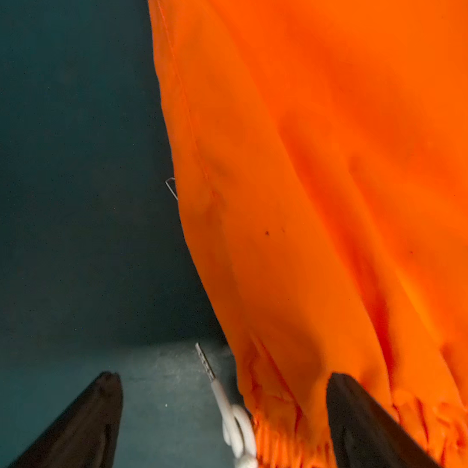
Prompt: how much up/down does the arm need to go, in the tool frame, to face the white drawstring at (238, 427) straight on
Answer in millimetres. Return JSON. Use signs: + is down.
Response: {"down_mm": 52}

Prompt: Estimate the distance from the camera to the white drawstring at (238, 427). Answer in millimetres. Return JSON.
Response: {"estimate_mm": 136}

